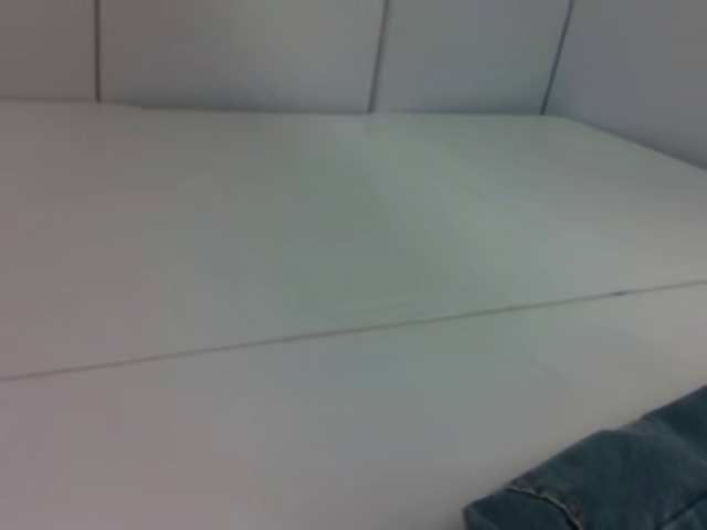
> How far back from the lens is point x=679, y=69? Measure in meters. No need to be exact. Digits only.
1.05
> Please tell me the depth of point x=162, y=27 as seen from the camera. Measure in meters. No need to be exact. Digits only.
0.84
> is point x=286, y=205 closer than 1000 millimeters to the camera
Yes.
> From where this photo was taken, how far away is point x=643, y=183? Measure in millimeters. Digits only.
869
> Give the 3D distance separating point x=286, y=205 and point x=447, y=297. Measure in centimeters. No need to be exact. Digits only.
20
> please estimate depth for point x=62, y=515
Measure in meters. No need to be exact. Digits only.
0.28
